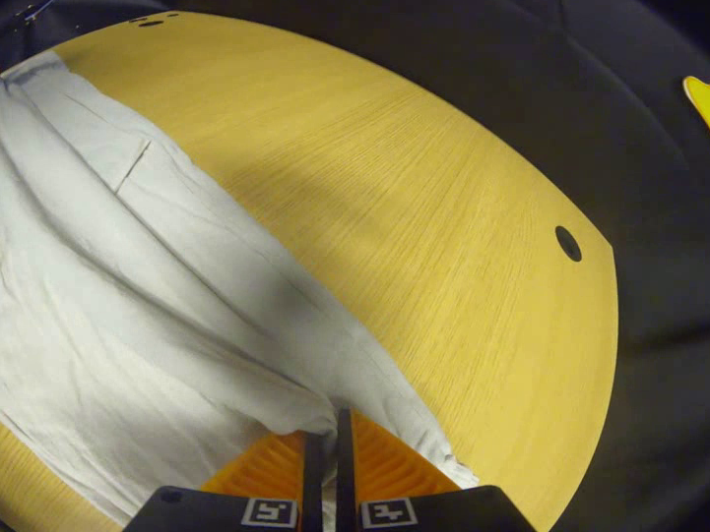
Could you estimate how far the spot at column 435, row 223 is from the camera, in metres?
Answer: Around 0.268 m.
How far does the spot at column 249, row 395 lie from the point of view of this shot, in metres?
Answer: Around 0.126 m.
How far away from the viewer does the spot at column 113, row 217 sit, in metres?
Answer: Around 0.145 m.
